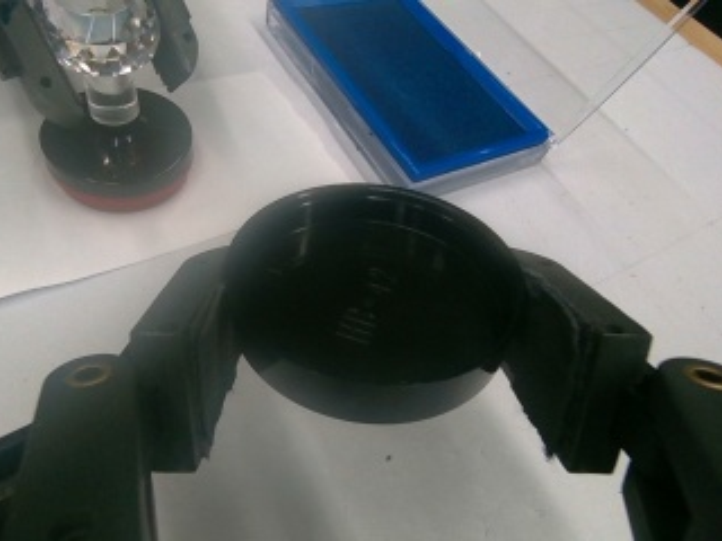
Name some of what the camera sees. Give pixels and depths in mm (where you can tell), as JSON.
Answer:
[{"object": "stamp", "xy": [107, 68], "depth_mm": 142}, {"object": "round black cap", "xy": [373, 300]}]

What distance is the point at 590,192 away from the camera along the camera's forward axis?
24.8 cm

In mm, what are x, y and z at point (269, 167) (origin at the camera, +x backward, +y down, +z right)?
(-204, -43, -39)

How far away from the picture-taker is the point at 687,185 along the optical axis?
0.890 feet

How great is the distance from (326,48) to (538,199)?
124 millimetres

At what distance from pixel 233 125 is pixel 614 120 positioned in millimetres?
216

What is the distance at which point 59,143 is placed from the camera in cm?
16.0

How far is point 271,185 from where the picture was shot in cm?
19.8

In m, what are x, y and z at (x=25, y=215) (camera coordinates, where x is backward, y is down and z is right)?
(-0.163, -0.019, -0.118)

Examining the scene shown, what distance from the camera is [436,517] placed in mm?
145

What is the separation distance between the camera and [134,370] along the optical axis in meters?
0.065

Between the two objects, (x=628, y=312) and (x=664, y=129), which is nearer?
(x=628, y=312)

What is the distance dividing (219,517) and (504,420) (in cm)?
9.5

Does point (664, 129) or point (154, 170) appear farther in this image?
point (664, 129)

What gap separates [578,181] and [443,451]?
160 millimetres

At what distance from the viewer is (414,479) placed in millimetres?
149

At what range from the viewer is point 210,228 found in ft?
0.591

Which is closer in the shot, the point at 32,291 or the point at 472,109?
the point at 32,291
